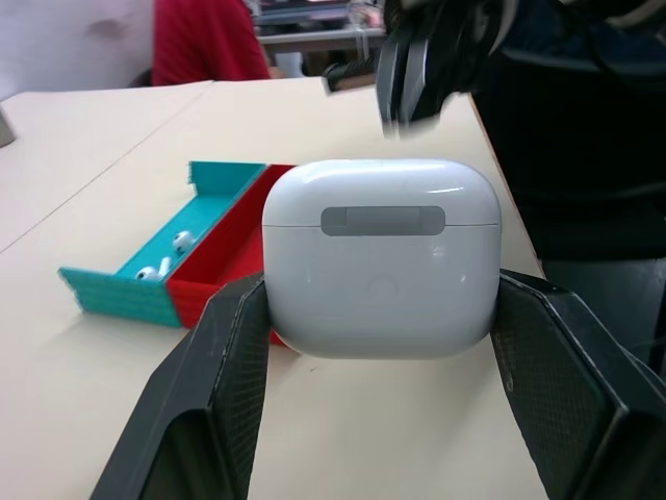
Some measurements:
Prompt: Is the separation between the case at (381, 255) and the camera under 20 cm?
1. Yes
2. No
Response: 1. Yes

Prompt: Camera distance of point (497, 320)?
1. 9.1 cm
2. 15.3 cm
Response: 1. 9.1 cm

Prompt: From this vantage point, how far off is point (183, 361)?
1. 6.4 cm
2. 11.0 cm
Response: 1. 6.4 cm

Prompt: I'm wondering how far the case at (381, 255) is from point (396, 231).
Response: 0.6 cm

